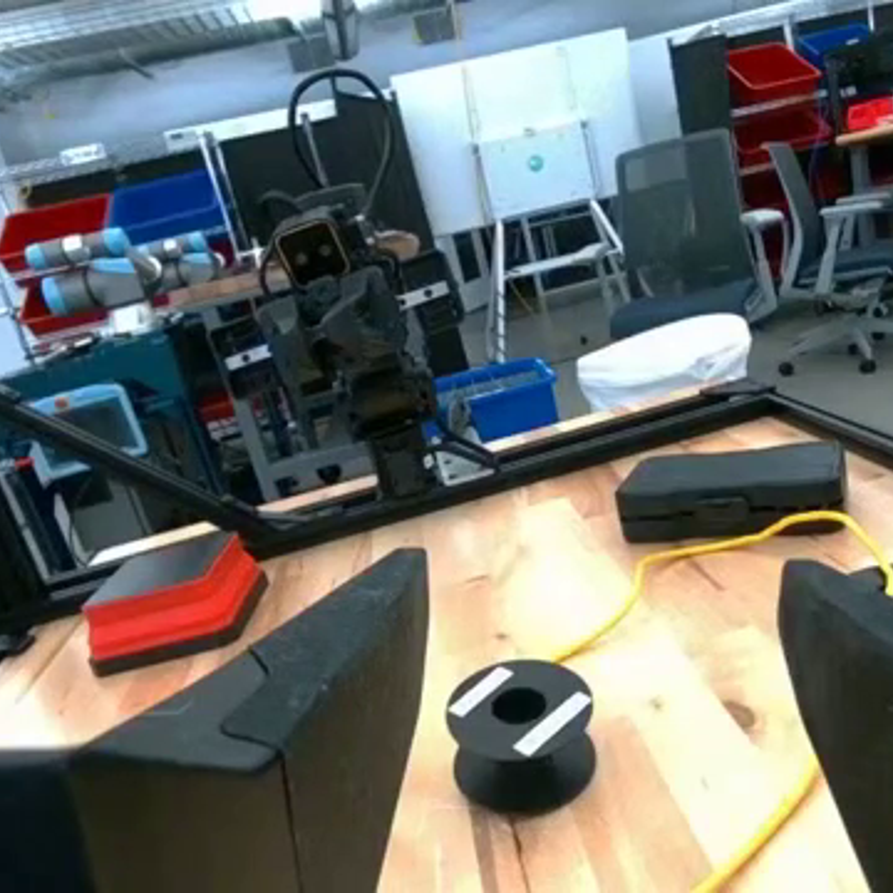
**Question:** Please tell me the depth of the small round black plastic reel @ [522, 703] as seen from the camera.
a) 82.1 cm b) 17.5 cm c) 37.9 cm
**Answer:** c

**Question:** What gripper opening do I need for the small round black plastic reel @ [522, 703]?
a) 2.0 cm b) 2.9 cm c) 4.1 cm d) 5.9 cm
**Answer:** d

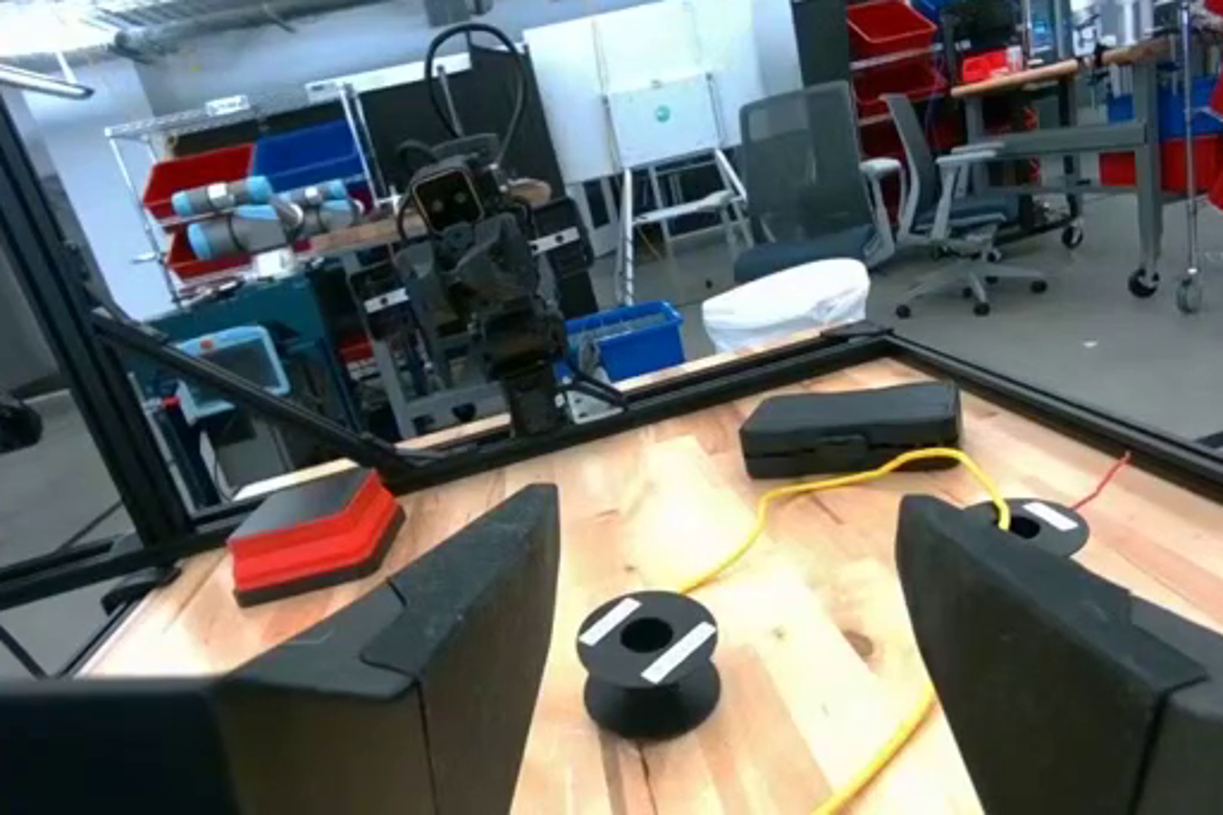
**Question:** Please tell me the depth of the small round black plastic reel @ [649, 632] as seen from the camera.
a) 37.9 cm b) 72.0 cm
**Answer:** a

